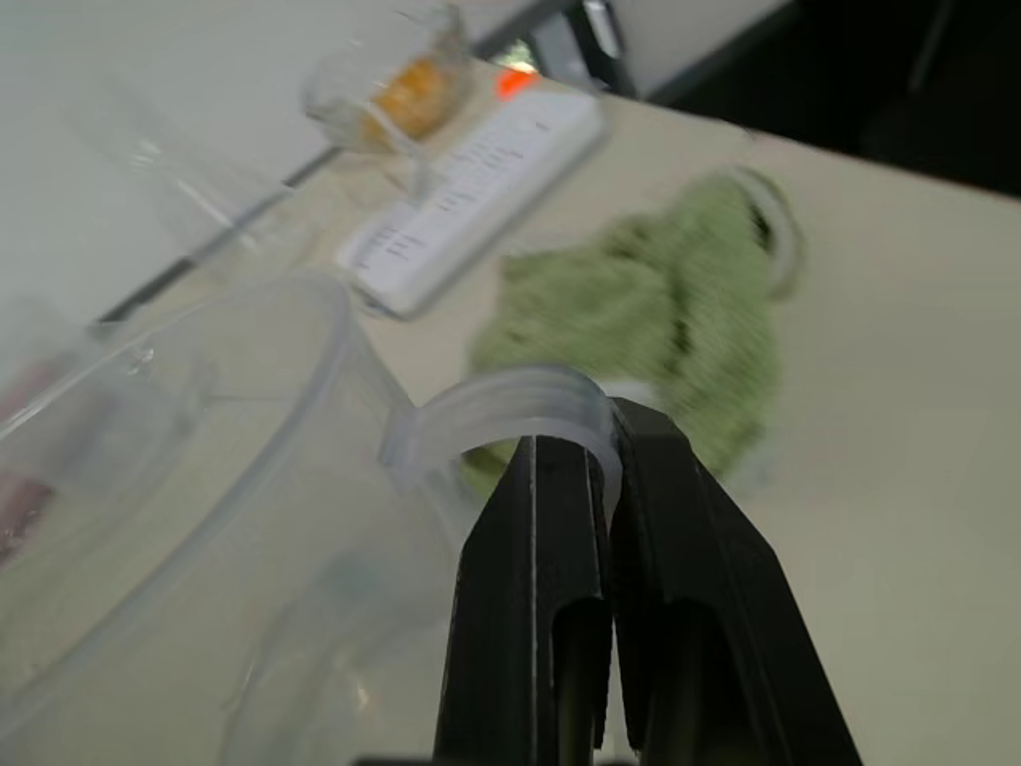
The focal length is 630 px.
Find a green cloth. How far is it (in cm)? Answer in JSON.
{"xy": [658, 302], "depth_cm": 21.9}
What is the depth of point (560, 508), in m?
0.068
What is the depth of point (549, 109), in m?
0.409
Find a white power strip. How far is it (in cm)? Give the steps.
Location: (527, 147)
Edge pixels: (364, 292), (586, 96)
Size in the image = √((586 − 364)² + (292 − 96)²) = 296 px
Real size ≈ 18.7 cm
Distance from the camera = focal length × real size ÷ size in the image = 630 × 18.7 ÷ 296 = 39.8 cm
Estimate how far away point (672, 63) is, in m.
0.877
